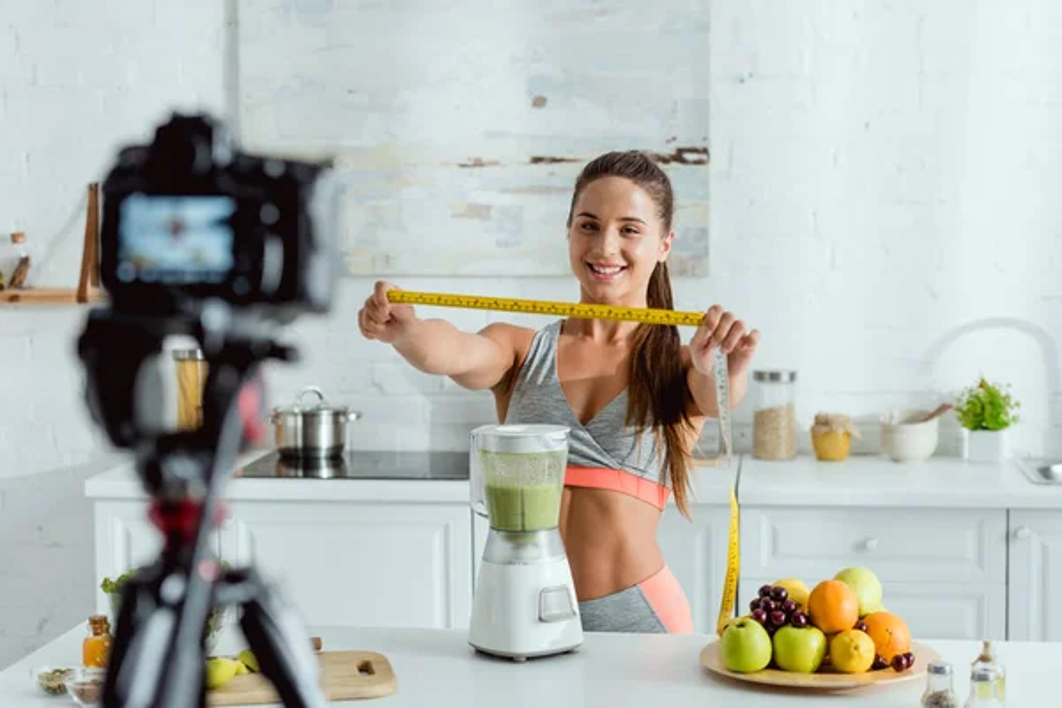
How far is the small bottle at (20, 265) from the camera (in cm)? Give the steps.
Edge pixels: (21, 231), (19, 289)
Real size ≈ 16.5 cm
Size in the image = √((21 − 19)² + (289 − 231)²) = 58 px
Focal length ≈ 1250 px
Distance from the camera = focal length × real size ÷ size in the image = 1250 × 16.5 ÷ 58 = 355.6 cm
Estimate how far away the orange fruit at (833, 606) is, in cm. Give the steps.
Edge pixels: (833, 579), (833, 634)
Real size ≈ 7.0 cm
Size in the image = 634 − 579 = 55 px
Distance from the camera = focal length × real size ÷ size in the image = 1250 × 7.0 ÷ 55 = 159.1 cm
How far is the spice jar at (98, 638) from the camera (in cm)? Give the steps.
Edge pixels: (101, 614), (92, 667)
Real size ≈ 7.3 cm
Size in the image = √((101 − 92)² + (667 − 614)²) = 54 px
Distance from the camera = focal length × real size ÷ size in the image = 1250 × 7.3 ÷ 54 = 169.0 cm
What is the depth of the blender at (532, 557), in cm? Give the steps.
Edge pixels: (526, 424), (525, 659)
Real size ≈ 31.7 cm
Size in the image = √((526 − 525)² + (659 − 424)²) = 235 px
Distance from the camera = focal length × real size ÷ size in the image = 1250 × 31.7 ÷ 235 = 168.6 cm
